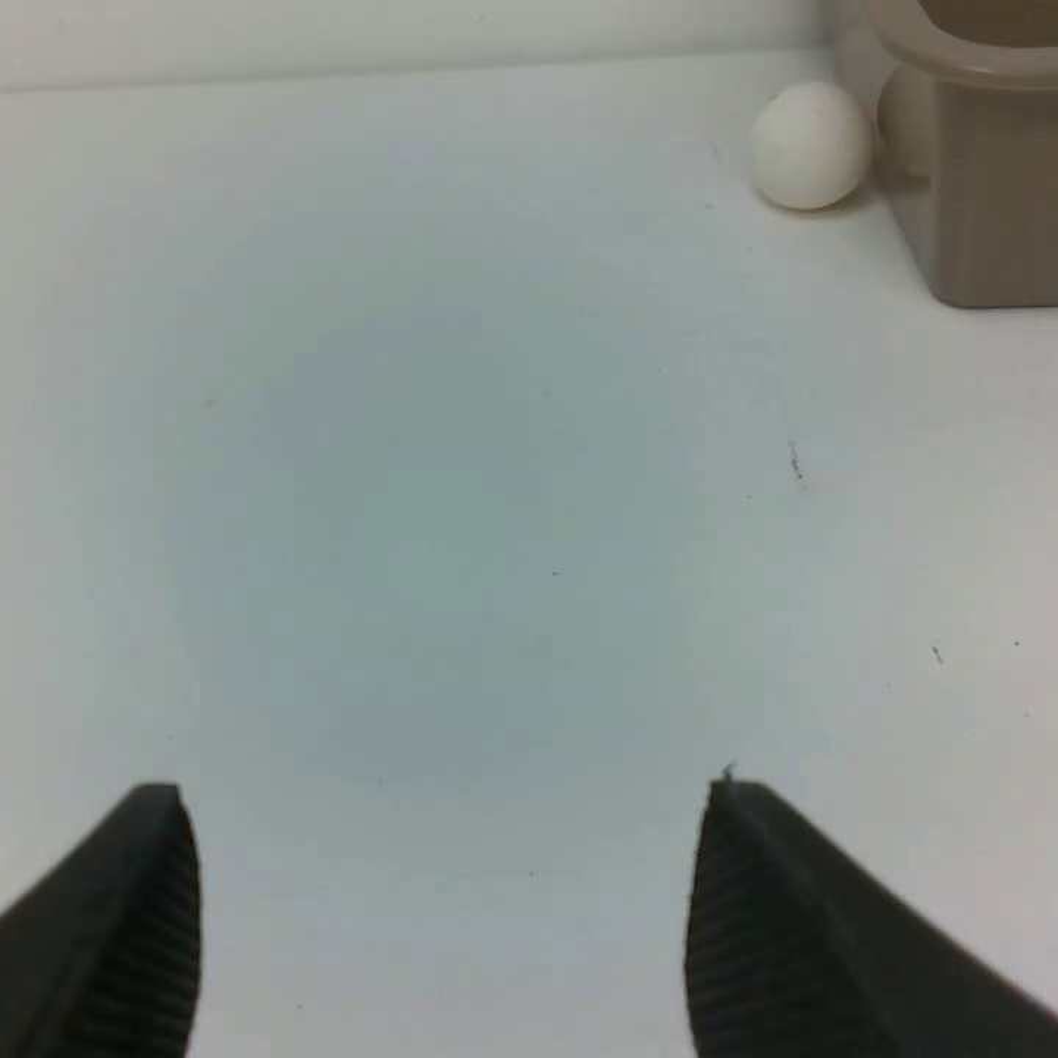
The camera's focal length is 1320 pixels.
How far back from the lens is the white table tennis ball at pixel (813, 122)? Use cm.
42.8 centimeters
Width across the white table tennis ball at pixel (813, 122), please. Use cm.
3.8 centimeters
